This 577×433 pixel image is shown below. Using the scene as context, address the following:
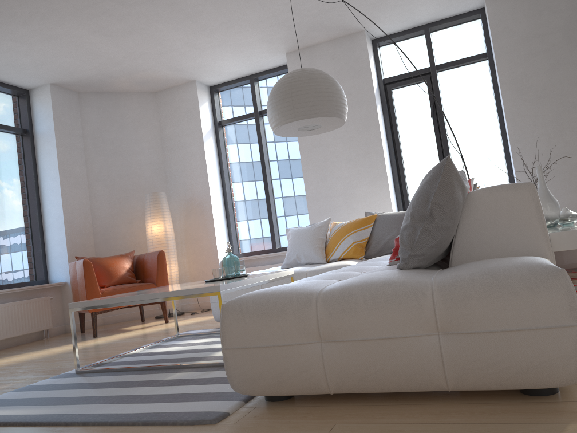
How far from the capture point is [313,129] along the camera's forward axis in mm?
4041

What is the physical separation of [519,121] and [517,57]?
66 centimetres

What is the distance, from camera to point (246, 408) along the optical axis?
194cm

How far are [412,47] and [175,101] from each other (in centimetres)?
314

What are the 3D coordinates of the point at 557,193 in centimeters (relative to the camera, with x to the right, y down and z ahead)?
(270, -23, 509)

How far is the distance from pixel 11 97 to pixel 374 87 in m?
4.36

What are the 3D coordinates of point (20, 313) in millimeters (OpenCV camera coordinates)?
(-2819, 1022, 5346)

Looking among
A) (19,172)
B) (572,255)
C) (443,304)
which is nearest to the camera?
(443,304)

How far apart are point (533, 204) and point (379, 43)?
463cm

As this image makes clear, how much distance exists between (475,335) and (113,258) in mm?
4790

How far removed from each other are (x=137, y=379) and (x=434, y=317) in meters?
1.74

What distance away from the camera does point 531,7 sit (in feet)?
17.1

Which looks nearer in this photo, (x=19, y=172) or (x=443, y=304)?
(x=443, y=304)

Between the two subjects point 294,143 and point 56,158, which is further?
point 294,143

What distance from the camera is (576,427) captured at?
136cm

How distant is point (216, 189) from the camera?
6.76 metres

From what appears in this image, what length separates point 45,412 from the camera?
227 cm

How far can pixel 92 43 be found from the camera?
526 centimetres

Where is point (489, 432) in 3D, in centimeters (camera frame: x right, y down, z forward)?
(55, 60, 140)

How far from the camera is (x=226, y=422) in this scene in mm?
1803

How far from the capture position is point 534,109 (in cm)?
518

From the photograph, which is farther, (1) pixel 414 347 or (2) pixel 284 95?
(2) pixel 284 95

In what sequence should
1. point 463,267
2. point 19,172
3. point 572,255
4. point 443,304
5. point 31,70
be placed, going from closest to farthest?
point 443,304
point 463,267
point 572,255
point 31,70
point 19,172
